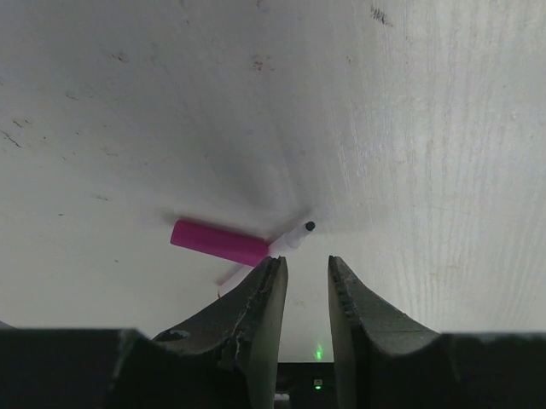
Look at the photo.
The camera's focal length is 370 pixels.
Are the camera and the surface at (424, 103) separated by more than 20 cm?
No.
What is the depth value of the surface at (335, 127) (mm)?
Estimated at 119 mm.
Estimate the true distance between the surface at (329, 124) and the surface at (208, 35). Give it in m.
Approximately 0.044 m.
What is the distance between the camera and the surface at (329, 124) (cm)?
It's roughly 11.8 cm from the lens.
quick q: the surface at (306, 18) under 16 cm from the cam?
Yes.
